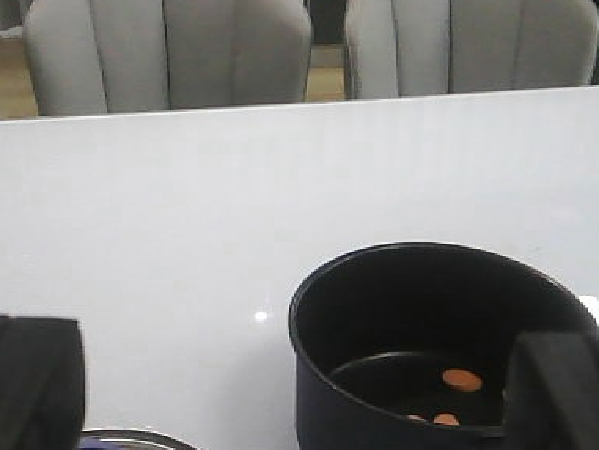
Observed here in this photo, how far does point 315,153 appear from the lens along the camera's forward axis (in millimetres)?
837

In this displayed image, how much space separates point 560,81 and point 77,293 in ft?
3.59

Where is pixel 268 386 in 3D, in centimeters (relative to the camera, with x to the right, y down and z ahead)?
(-2.0, 10.4, 50.3)

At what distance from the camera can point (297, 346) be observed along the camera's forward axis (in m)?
0.39

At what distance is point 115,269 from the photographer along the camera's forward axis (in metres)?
0.63

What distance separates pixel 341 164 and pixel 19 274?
13.64 inches

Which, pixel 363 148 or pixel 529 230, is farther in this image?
pixel 363 148

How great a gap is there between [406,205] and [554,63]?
0.82 meters

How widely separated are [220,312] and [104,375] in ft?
0.33

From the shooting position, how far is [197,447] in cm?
45.8

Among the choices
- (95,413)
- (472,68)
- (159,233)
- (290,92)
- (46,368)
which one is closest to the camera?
(46,368)

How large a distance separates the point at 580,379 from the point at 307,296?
35.6cm

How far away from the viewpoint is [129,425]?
47.4cm

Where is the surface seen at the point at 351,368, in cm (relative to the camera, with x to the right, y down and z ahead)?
(3.4, 9.4, 51.2)

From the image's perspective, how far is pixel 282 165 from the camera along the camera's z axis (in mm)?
808

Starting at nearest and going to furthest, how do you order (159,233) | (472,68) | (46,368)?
(46,368)
(159,233)
(472,68)

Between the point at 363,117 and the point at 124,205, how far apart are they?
13.26 inches

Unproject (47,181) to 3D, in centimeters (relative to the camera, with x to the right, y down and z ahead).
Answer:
(-24.9, -4.3, 76.6)

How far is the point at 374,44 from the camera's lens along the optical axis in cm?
134.4

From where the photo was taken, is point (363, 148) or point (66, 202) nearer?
point (66, 202)

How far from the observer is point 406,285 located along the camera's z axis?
0.50m

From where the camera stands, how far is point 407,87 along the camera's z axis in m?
1.44
